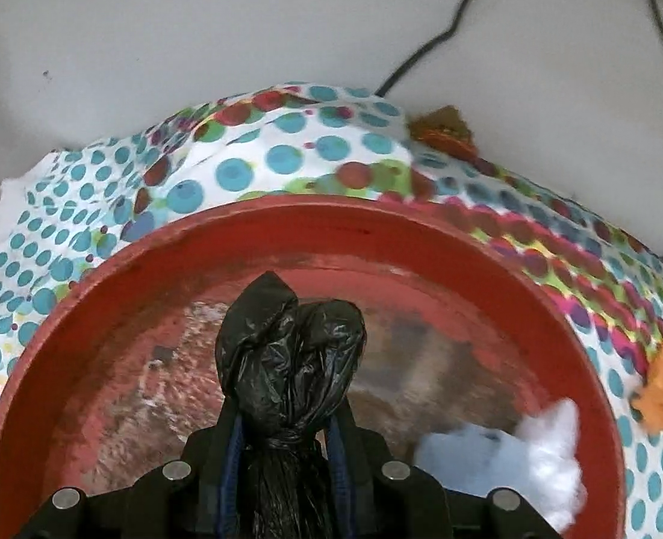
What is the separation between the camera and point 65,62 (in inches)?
13.04

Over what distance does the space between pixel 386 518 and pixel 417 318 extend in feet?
0.50

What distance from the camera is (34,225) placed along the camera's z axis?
0.37m

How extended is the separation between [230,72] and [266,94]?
3.62 inches

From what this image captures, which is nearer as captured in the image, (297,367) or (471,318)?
(297,367)

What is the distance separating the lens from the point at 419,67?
11.16 inches

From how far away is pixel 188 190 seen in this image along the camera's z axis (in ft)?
0.72

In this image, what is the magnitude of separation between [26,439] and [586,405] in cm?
29.5

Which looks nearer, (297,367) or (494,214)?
(297,367)

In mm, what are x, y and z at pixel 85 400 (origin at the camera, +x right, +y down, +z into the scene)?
(-122, 64, 147)

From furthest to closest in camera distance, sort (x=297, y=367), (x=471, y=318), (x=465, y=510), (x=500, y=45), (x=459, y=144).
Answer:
(x=459, y=144) → (x=500, y=45) → (x=471, y=318) → (x=297, y=367) → (x=465, y=510)

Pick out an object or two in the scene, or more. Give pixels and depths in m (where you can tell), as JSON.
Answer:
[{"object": "knotted black plastic bag", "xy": [289, 379], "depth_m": 0.101}, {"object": "red basin", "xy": [603, 412]}]

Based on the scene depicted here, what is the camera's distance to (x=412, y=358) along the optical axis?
0.647ft

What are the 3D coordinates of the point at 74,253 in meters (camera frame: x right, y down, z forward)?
(-0.236, -0.020, 0.284)

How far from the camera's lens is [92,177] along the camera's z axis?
15.44 inches

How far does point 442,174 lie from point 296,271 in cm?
15.8

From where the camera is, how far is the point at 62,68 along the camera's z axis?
34.0cm

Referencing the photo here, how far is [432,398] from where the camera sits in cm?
18.6
